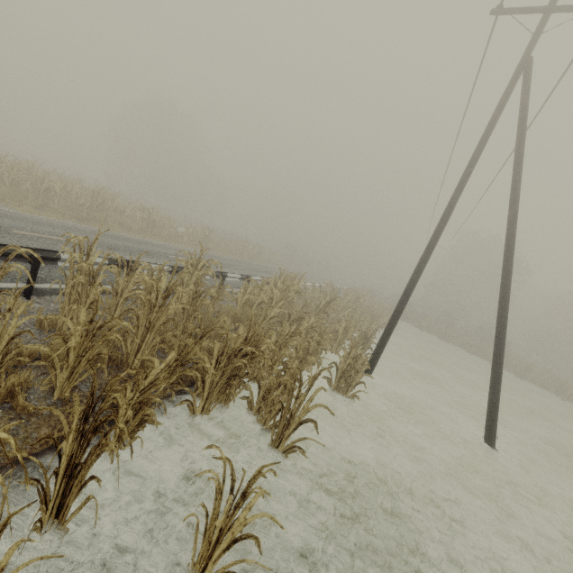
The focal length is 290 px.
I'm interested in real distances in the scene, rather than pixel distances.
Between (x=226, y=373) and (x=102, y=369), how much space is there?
189cm

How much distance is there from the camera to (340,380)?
7.36 m

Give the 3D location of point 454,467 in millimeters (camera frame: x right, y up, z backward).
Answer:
(4153, -4465, -7130)

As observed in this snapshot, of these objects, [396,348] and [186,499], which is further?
[396,348]

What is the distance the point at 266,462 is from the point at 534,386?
3105 cm

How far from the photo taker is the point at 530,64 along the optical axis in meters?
8.44

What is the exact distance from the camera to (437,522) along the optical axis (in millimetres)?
4993

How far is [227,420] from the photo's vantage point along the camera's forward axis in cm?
529

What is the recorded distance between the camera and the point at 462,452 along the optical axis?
8.11 m

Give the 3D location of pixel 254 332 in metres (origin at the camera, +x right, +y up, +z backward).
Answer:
(-0.52, -0.75, -4.70)

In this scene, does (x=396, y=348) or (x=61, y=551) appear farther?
(x=396, y=348)

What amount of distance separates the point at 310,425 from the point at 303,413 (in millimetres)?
2084

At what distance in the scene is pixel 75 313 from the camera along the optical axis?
460cm

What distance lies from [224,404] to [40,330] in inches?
130

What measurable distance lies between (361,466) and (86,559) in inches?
180

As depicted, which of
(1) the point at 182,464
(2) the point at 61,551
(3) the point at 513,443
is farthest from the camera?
(3) the point at 513,443

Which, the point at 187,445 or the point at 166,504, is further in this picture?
the point at 187,445

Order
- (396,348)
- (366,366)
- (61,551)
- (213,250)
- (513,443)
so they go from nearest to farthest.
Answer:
1. (61,551)
2. (366,366)
3. (513,443)
4. (396,348)
5. (213,250)

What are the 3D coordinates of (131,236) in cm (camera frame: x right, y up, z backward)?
(-822, 264, -1523)

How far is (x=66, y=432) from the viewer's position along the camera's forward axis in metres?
2.50
